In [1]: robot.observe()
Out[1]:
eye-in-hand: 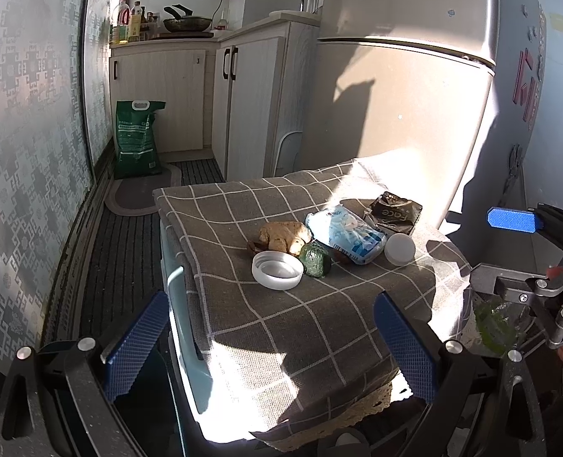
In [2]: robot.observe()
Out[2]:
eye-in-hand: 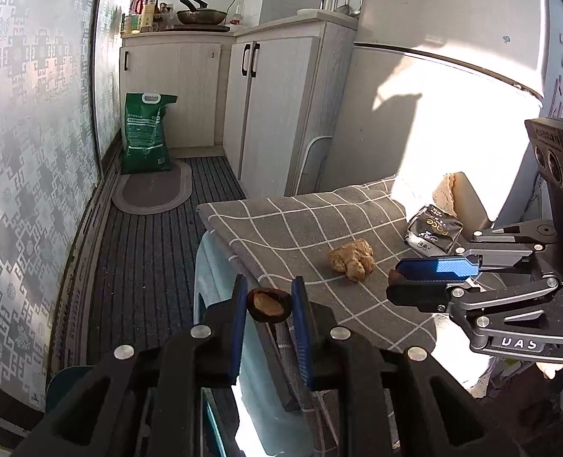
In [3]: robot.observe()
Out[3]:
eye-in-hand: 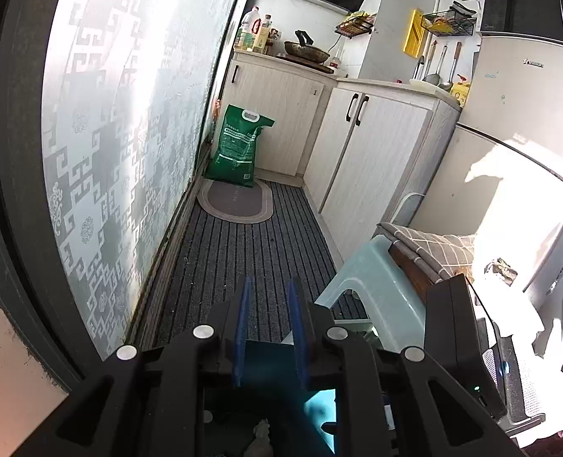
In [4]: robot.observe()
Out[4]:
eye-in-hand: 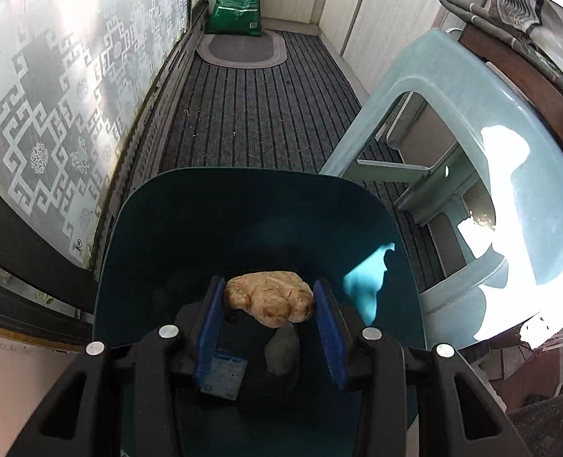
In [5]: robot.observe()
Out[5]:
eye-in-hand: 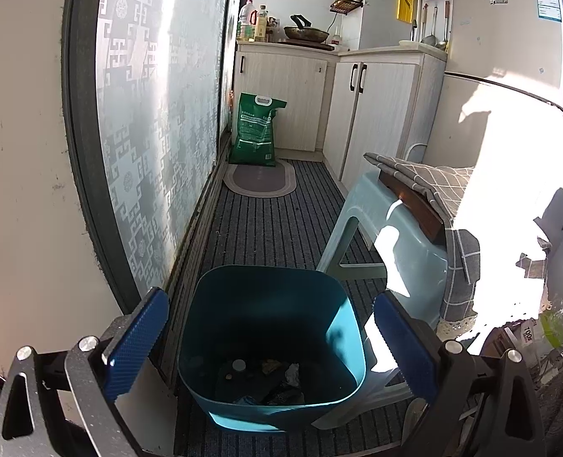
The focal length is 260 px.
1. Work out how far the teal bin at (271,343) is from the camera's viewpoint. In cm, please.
approximately 50.4 cm
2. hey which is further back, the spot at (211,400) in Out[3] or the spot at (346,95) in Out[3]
the spot at (346,95) in Out[3]
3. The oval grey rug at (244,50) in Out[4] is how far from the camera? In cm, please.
approximately 86.7 cm
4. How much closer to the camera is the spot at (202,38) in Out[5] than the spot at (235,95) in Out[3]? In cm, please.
71.5 cm
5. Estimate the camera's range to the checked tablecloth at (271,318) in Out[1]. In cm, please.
approximately 15.6 cm
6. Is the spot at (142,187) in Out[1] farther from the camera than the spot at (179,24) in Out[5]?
yes
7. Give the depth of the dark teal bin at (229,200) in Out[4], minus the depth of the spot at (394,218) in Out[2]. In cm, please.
-7.0 cm
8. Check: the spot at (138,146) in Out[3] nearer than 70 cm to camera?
yes
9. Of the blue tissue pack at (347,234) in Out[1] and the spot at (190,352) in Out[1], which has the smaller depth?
the spot at (190,352) in Out[1]
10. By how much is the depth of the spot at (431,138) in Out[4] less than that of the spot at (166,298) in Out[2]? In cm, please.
10.8 cm
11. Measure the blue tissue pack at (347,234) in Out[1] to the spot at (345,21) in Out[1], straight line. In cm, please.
approximately 42.1 cm
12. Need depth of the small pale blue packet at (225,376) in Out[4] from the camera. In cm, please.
approximately 32.7 cm
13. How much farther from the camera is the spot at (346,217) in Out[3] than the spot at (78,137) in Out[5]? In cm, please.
79.7 cm
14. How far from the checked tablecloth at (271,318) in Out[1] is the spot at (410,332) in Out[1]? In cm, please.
approximately 9.6 cm
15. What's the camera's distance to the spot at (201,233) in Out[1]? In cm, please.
approximately 20.5 cm
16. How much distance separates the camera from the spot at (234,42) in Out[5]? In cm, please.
approximately 116.1 cm
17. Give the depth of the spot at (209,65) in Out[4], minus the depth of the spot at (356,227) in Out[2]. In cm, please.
49.3 cm
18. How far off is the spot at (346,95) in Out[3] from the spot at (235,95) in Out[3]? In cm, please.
approximately 59.6 cm
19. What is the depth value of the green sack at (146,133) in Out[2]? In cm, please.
approximately 108.7 cm
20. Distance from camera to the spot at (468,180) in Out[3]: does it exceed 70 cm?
no
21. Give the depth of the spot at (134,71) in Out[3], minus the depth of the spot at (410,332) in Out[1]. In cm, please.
14.2 cm
